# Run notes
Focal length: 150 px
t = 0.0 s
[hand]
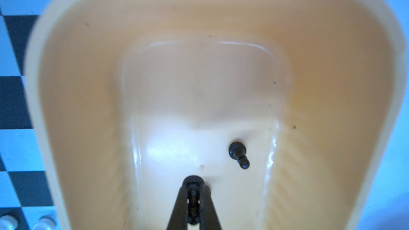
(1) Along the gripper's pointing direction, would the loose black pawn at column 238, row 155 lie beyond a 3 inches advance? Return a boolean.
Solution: False
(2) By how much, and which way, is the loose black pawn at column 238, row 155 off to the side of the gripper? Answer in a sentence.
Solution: My estimate is 1.6 inches right.
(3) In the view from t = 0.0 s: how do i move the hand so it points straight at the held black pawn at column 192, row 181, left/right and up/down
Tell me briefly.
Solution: 0.1 inches right and 0.2 inches up in the gripper frame.
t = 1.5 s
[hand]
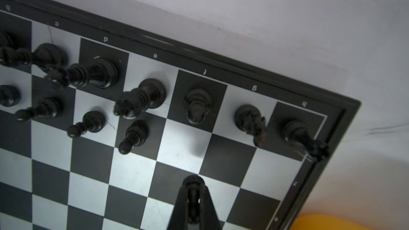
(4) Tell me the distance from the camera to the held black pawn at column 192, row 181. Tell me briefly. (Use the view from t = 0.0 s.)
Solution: Roughly 3.8 inches.
